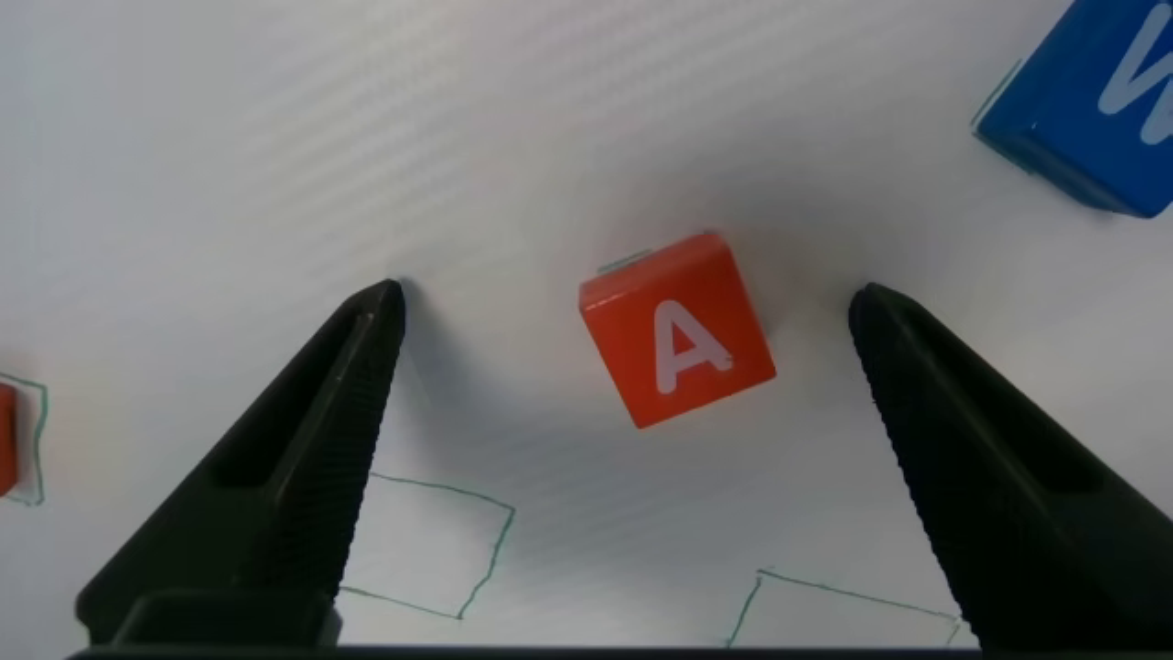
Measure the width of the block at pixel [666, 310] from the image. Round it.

1 inch.

